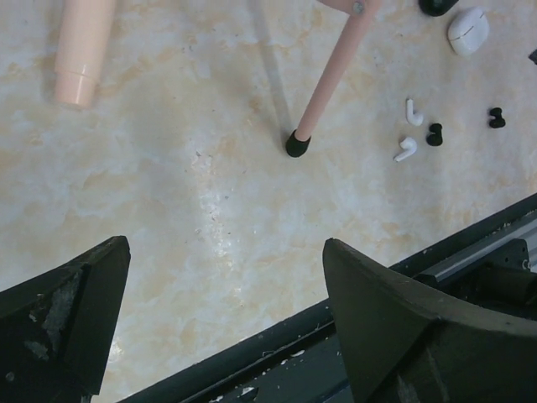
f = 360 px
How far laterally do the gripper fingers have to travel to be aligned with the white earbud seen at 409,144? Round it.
Right by 8 inches.

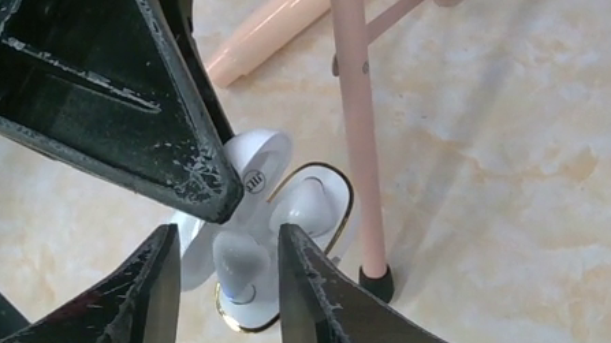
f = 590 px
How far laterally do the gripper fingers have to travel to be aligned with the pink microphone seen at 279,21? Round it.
Right by 1 inch.

